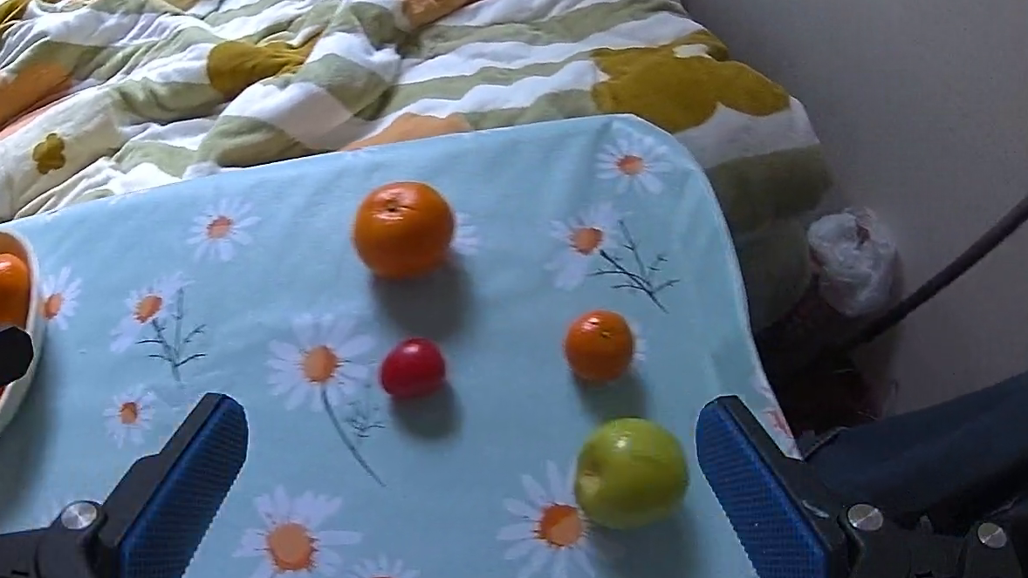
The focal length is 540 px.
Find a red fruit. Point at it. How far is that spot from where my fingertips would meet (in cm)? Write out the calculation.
Where the fingertips would meet: at (471, 398), depth ~ 12.9 cm
Red fruit: at (412, 368), depth ~ 26.1 cm
Ahead = object depth - fingertip depth = 26.1 - 12.9 = 13.2 cm
Right of the fingertips ~ -2.8 cm
Down from the fingertips ~ 2.2 cm
Distance = sqrt(ahead**2 + right**2 + down**2) = sqrt(13.2**2 + (-2.8)**2 + 2.2**2) = 13.7 cm
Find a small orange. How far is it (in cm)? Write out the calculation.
Location: (599, 346)
Opposite edges: (599, 309), (599, 383)
Apparent size = 383 - 309 = 74 px
Real size ~ 3.7 cm
Depth = focal length * real size / apparent size = 540 * 3.7 / 74 = 27.0 cm
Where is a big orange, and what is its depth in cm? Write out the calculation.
Location: (403, 228)
Opposite edges: (352, 230), (455, 230)
Apparent size = 455 - 352 = 103 px
Real size ~ 5.7 cm
Depth = focal length * real size / apparent size = 540 * 5.7 / 103 = 29.9 cm
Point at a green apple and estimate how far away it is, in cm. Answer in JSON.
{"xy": [630, 472], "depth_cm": 20.4}
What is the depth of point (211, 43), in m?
0.705
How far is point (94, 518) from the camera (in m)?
0.062
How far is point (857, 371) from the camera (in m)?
0.665
